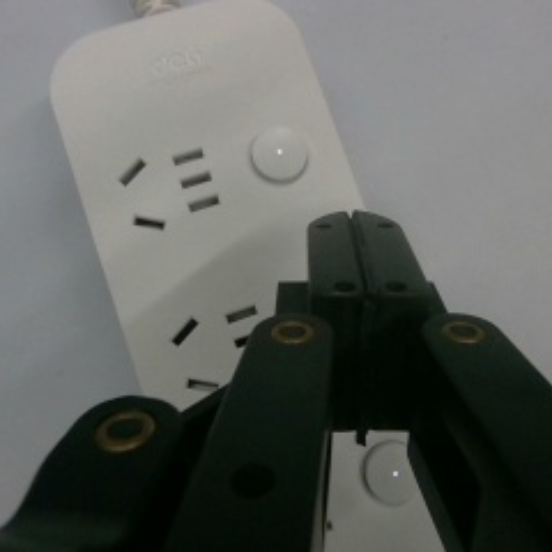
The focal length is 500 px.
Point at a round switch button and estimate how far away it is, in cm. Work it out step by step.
Pixel: (281, 155)
Edge pixels: (251, 155), (307, 155)
Size in pixels = 307 − 251 = 56 px
True size ≈ 1.4 cm
Depth = focal length × true size ÷ size in pixels = 500 × 1.4 ÷ 56 = 12.5 cm
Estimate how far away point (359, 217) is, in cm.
10.8
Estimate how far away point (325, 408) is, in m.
0.06
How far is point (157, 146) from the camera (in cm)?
12.8
